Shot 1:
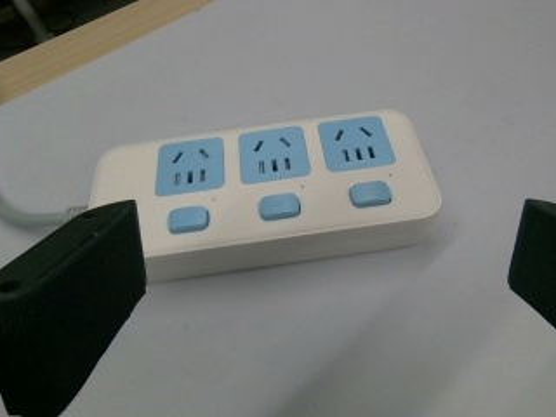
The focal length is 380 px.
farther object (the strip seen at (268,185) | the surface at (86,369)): the strip seen at (268,185)
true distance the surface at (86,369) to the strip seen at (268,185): 4.8 inches
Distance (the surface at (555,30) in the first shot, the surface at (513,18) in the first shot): 1.2 inches
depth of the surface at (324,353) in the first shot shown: 6.5 inches
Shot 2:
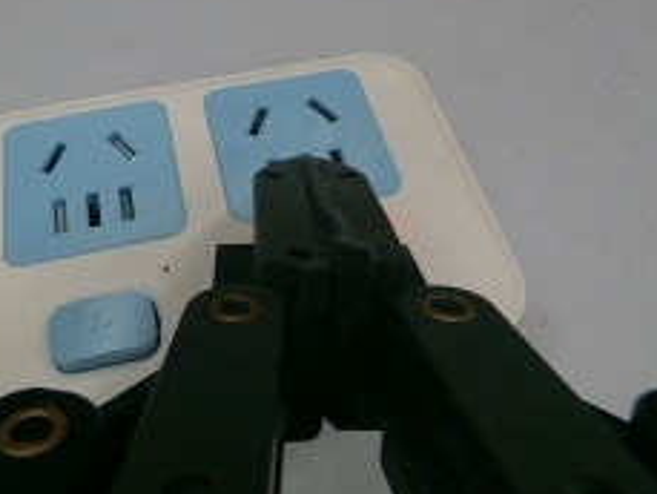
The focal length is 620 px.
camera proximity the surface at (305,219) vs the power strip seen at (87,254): the surface at (305,219)
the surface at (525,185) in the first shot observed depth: 7.9 inches
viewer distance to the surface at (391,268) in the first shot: 7.2 inches
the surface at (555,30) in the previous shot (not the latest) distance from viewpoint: 10.7 inches
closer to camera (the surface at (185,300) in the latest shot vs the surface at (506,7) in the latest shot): the surface at (185,300) in the latest shot
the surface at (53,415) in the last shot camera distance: 2.4 inches
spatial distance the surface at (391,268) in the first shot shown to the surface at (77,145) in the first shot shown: 8.4 inches
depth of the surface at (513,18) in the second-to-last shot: 11.2 inches
